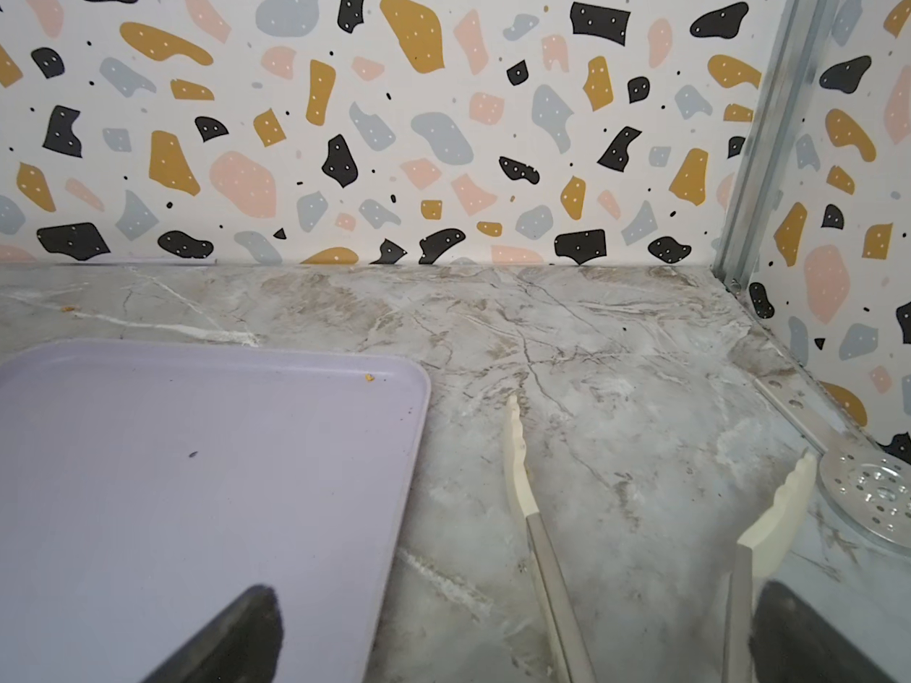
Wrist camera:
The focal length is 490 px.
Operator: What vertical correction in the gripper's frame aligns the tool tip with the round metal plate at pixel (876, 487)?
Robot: Go 10.7 centimetres down.
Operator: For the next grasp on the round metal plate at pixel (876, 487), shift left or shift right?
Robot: Right for the round metal plate at pixel (876, 487).
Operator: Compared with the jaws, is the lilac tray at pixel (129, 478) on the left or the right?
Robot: Left, judging by the image.
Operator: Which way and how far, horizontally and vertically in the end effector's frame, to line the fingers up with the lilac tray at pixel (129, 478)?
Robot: Go 19.8 centimetres left and 8.9 centimetres down.
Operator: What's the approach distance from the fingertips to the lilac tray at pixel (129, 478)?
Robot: 13.3 centimetres in the pointing direction.
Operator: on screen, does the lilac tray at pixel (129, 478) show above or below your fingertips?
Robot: In the shot, the lilac tray at pixel (129, 478) is above the fingertips.
